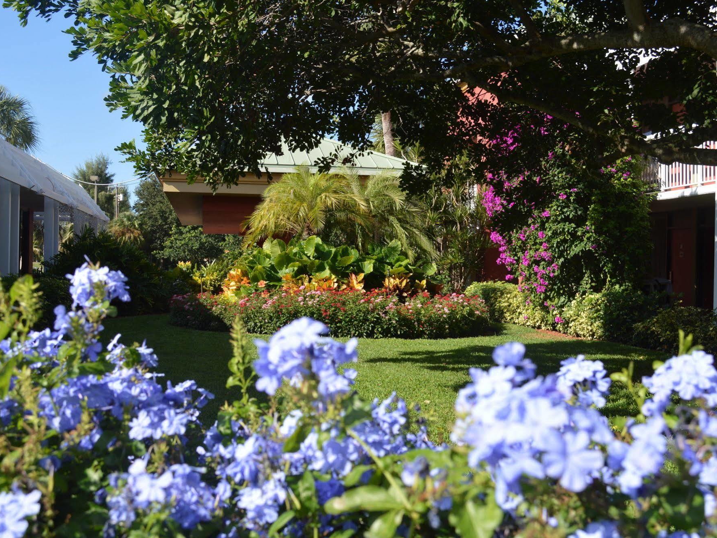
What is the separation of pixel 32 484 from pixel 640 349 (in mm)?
9903

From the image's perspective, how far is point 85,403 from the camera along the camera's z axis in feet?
5.29

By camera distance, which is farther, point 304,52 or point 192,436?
point 304,52

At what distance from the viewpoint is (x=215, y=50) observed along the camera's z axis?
5.54m

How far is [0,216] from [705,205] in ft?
49.5

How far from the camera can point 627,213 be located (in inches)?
467

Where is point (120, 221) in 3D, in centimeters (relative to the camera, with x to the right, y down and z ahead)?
(-1640, -325, 4401)

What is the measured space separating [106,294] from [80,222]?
2258 cm

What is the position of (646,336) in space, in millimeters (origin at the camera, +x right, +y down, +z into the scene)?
(4616, 1073, 10142)

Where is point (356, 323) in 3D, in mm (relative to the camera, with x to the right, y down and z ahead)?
(-44, 981, 11540)

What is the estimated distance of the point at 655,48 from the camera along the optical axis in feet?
22.6

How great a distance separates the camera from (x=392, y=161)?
18.5 meters

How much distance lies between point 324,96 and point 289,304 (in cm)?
493

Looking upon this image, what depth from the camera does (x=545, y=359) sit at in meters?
8.72

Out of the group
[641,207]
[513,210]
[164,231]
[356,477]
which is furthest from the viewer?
[164,231]

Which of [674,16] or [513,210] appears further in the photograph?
[513,210]

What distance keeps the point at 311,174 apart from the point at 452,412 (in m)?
10.4

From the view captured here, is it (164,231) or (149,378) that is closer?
(149,378)

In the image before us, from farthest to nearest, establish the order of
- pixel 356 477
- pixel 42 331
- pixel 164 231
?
pixel 164 231
pixel 42 331
pixel 356 477

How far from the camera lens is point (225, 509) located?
60.9 inches

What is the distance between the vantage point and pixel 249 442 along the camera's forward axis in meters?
1.54

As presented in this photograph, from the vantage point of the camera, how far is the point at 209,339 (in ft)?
35.3

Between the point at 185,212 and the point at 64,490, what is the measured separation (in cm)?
1747
